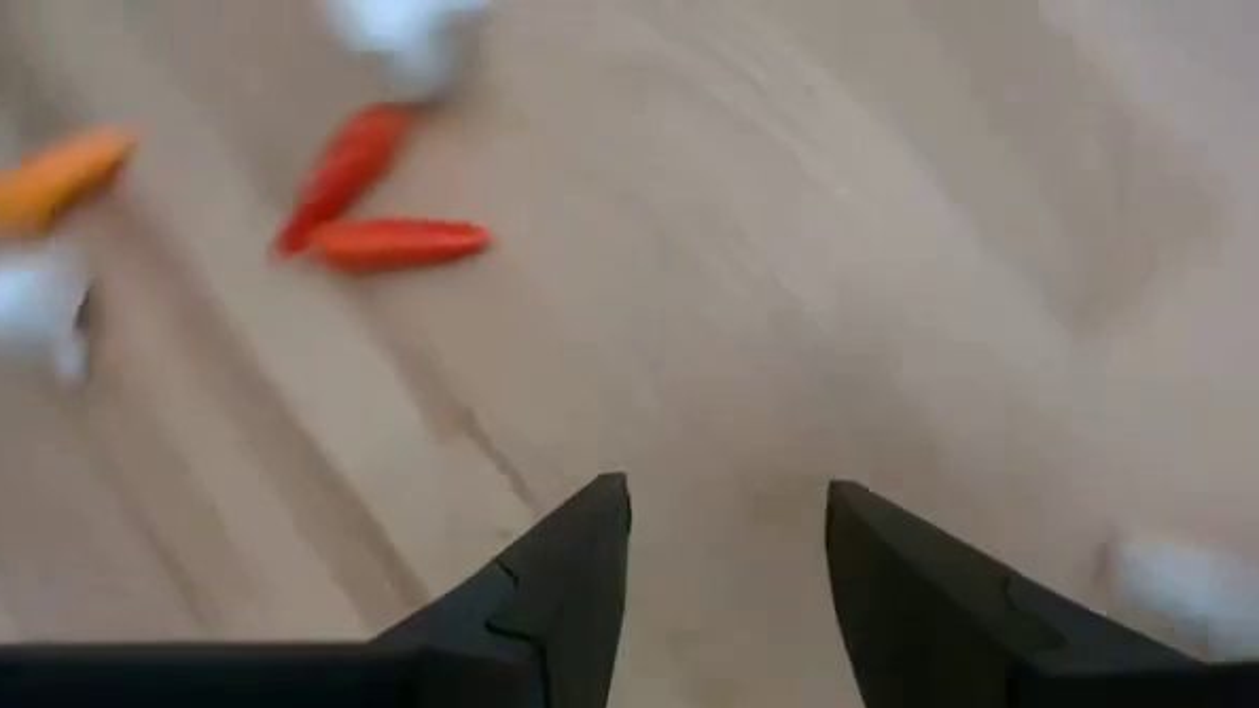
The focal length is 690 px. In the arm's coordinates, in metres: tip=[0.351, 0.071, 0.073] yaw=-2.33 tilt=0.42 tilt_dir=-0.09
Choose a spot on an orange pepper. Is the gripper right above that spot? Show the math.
Orange pepper: pixel (37, 189)
Going straight down, the gripper lands at: (789, 443)
Gap right in the image: about -0.246 m
Gap up in the image: about 0.079 m
Image right, in the arm's axes = (cos(yaw), sin(yaw)) = (cos(-2.33), sin(-2.33)) = (-0.688, -0.725)
Image up, in the arm's axes = (-sin(yaw), cos(yaw)) = (0.725, -0.688)
Move = gap right * image right + gap up * image up = -0.246 * (-0.688, -0.725) + 0.079 * (0.725, -0.688) = (0.227, 0.124) m
New position = tip + move = (0.351, 0.071) + (0.227, 0.124) = (0.578, 0.195) m
Length of the move = sqrt(0.227^2 + 0.124^2) = 0.259 m
Lined up (within 0.02 m)? 0.259 >= 0.02, so no
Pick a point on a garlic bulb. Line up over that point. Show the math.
Garlic bulb: pixel (37, 274)
Going straight down, the gripper lands at: (789, 443)
Gap right in the image: about -0.250 m
Gap up in the image: about 0.051 m
Image right, in the arm's axes = (cos(yaw), sin(yaw)) = (cos(-2.33), sin(-2.33)) = (-0.688, -0.725)
Image up, in the arm's axes = (-sin(yaw), cos(yaw)) = (0.725, -0.688)
Move = gap right * image right + gap up * image up = -0.250 * (-0.688, -0.725) + 0.051 * (0.725, -0.688) = (0.209, 0.146) m
New position = tip + move = (0.351, 0.071) + (0.209, 0.146) = (0.560, 0.217) m
Length of the move = sqrt(0.209^2 + 0.146^2) = 0.255 m
Already lined up (within 0.02 m)? 0.255 >= 0.02, so no
